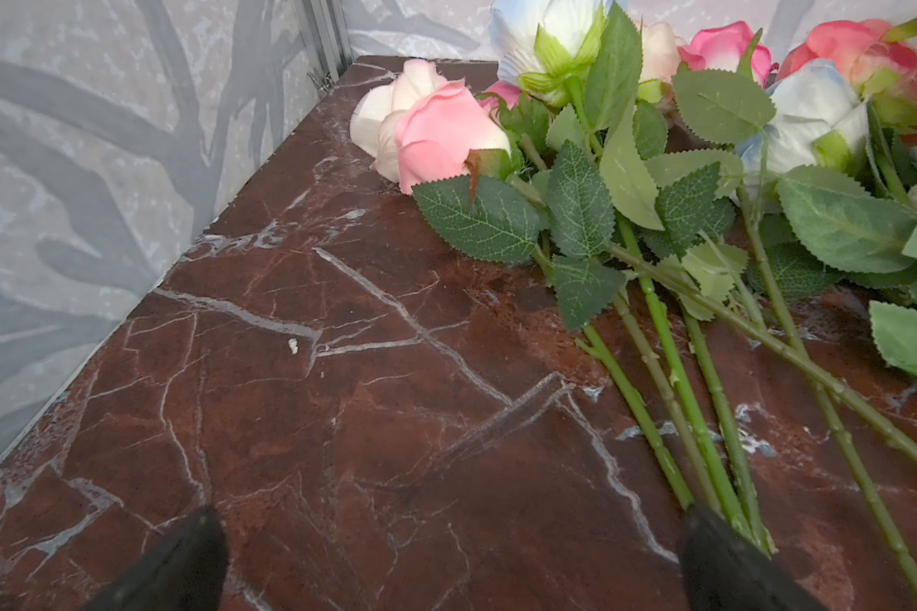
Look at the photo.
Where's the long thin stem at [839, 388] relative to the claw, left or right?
right
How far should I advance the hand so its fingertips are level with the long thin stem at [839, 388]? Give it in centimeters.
6.2 cm
